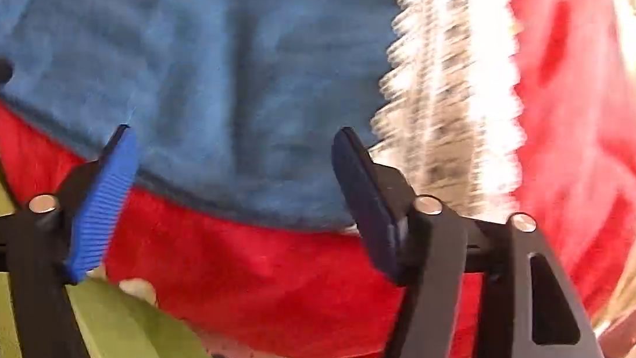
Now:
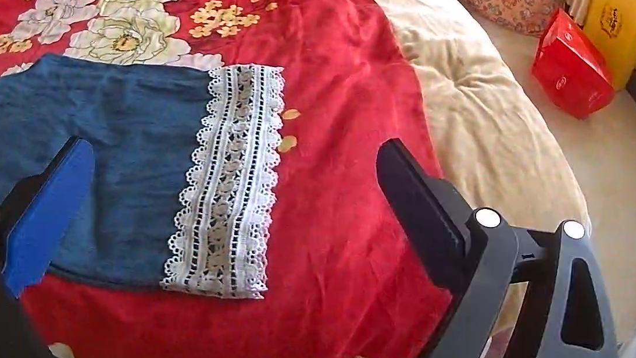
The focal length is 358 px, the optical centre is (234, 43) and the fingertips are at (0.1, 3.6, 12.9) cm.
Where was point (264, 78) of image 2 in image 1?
out of view
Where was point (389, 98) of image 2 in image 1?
[593, 4]
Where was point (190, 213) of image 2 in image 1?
[403, 111]
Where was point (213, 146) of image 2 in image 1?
[422, 15]
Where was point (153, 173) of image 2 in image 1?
[334, 40]
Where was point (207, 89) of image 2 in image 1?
out of view
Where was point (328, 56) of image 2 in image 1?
out of view
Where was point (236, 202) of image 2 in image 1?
[473, 104]
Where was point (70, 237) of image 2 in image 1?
[187, 136]
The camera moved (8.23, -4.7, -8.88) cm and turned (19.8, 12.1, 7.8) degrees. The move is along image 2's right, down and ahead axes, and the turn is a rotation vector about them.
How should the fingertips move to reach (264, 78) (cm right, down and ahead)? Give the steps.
Match in image 1: out of view, so can't triangulate
Depth by eye: about 31.5 cm
Right of the camera = (x - centre x) * depth / focal length = (264 - 234) * 31.5 / 358 = 2.6 cm
Down from the camera = (y - centre y) * depth / focal length = (78 - 43) * 31.5 / 358 = 3.1 cm
Offset = (right, down, depth) - fingertips = (2.6, 3.1, 31.5) - (0.1, 3.6, 12.9) = (2.5, -0.5, 18.6) cm
Would closing now pinch that exact spot? no
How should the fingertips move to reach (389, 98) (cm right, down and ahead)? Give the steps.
Match in image 1: (593, 4)
Lens distortion: too large to triangulate
Depth by eye: about 30.1 cm
Right of the camera: about 14.0 cm
Down from the camera: about 5.0 cm
Offset = (right, down, depth) - fingertips = (14.0, 5.0, 30.1) - (0.1, 3.6, 12.9) = (13.9, 1.4, 17.2) cm
Would closing now pinch that exact spot? no
